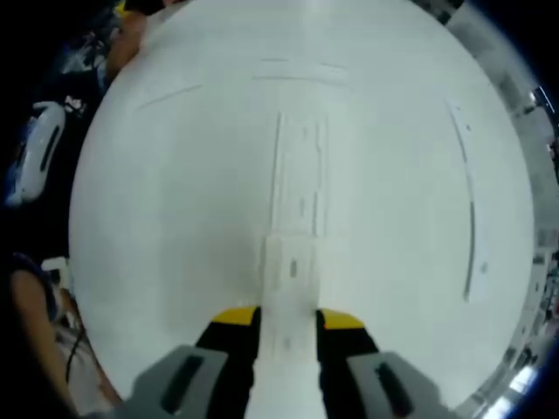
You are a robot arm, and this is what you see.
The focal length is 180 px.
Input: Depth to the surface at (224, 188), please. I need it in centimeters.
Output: 12.6
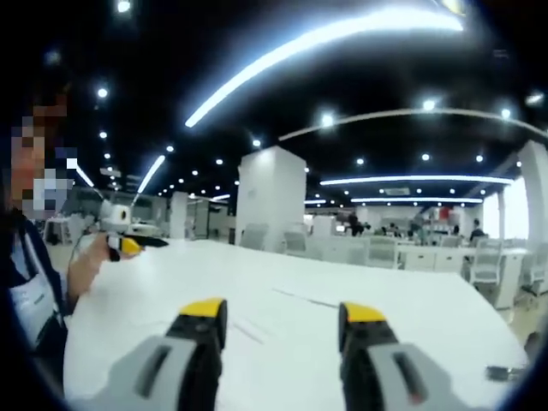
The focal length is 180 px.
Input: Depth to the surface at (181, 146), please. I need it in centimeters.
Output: 335.6
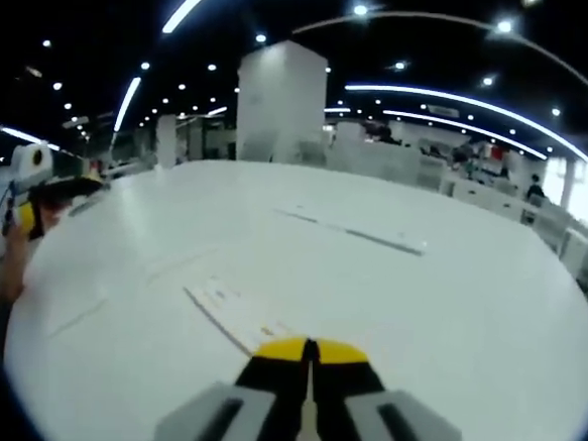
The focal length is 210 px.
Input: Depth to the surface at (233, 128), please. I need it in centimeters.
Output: 423.3
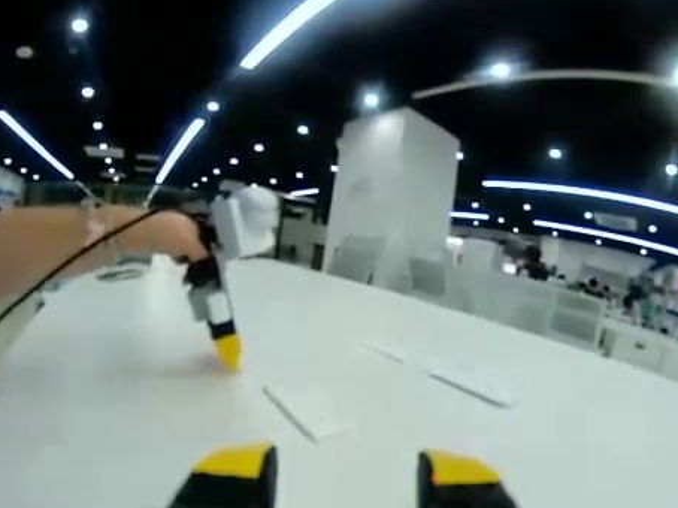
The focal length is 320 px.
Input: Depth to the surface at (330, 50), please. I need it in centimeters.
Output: 254.1
